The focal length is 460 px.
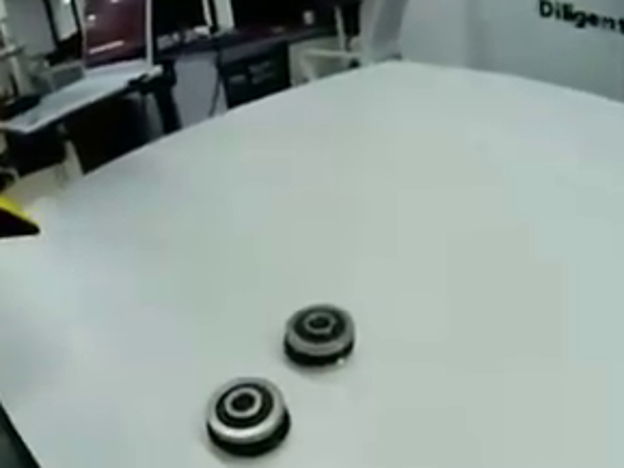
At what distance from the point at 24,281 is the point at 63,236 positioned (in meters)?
0.09

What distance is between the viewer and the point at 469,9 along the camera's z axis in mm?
2130

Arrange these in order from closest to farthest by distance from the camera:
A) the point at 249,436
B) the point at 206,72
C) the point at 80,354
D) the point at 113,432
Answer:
the point at 249,436 < the point at 113,432 < the point at 80,354 < the point at 206,72

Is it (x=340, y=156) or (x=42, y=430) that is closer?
(x=42, y=430)

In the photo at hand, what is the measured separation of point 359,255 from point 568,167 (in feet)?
1.12

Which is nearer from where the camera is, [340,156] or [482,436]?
[482,436]

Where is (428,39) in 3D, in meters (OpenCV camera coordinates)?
(0.639, -1.068, 2.271)

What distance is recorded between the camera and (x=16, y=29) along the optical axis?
4364 millimetres

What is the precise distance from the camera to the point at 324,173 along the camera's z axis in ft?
1.71

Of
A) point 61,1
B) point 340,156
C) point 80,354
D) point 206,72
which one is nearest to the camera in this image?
point 80,354

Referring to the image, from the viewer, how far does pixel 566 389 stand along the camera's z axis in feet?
0.76

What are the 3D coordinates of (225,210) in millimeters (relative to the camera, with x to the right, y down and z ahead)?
(-88, -25, 463)

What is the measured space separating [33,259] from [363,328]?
0.36 metres

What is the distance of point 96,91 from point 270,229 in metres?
0.51

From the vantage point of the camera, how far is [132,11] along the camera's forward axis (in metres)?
0.72

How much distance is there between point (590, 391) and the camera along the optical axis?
0.23 metres

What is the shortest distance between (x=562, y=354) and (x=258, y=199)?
328mm

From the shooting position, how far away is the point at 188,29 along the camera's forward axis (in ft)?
9.02

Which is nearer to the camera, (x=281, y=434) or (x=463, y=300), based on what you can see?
(x=281, y=434)

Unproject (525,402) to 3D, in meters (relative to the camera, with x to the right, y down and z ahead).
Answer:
(0.124, 0.091, 0.227)

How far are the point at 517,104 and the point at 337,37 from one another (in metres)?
1.98

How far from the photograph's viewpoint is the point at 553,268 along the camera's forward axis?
0.33 m

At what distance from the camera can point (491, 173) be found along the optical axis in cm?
49.5
